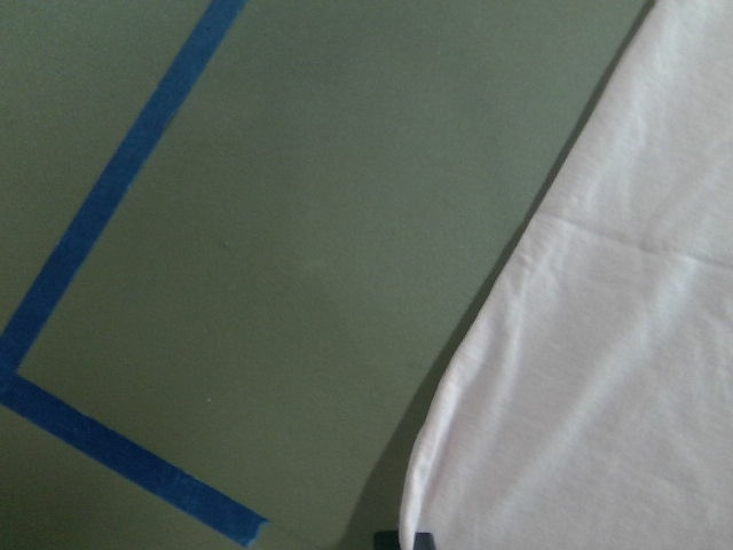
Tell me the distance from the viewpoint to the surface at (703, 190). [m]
Close to 0.17 meters.
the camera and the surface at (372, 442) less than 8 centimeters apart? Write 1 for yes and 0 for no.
0
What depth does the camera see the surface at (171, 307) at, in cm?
It's roughly 17 centimeters from the lens.
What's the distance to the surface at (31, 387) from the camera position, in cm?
The camera is 16 centimeters from the surface at (31, 387).
